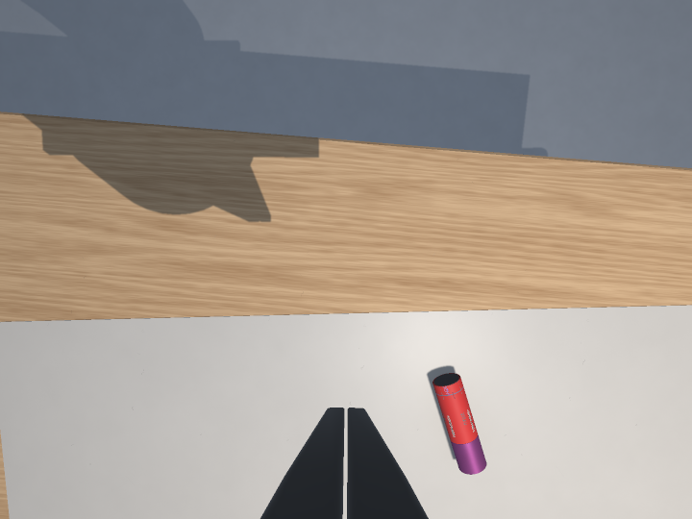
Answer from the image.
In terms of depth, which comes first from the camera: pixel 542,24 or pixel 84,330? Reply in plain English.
Pixel 84,330 sits closer.

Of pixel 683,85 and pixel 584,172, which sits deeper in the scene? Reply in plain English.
The farther one is pixel 683,85.

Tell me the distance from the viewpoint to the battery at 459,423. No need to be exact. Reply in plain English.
Maybe 288 millimeters.

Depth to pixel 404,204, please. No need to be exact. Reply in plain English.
Somewhere near 296 millimeters.

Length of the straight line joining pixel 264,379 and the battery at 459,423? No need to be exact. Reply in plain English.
About 148 millimeters, straight-line.

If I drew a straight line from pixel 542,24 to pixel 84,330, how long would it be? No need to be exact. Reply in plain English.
About 1323 millimeters apart.

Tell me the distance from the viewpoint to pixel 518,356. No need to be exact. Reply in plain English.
The camera is 305 millimeters from pixel 518,356.

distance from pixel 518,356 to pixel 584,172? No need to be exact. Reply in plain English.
The distance is about 144 millimeters.

